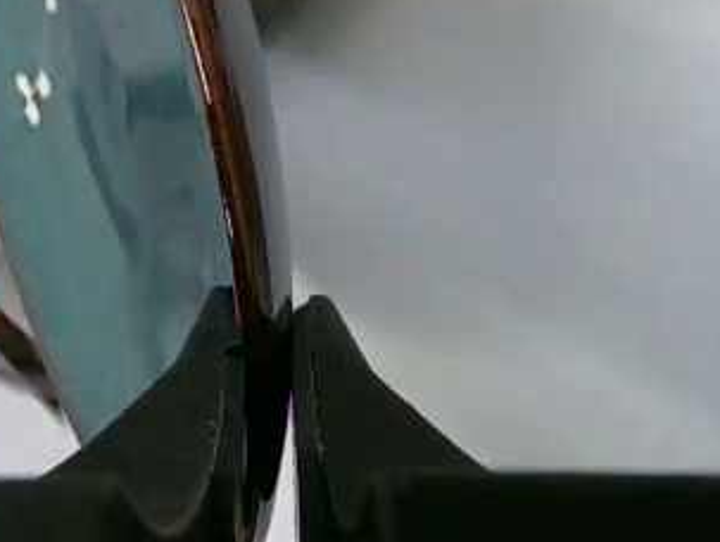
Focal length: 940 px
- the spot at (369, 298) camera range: 15.5 inches.
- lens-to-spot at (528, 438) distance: 14.3 inches.
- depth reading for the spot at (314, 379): 4.0 inches.
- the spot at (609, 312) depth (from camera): 13.1 inches.
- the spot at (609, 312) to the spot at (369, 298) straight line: 4.0 inches.
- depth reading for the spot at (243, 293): 4.7 inches.
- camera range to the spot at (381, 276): 15.2 inches.
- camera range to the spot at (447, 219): 14.2 inches.
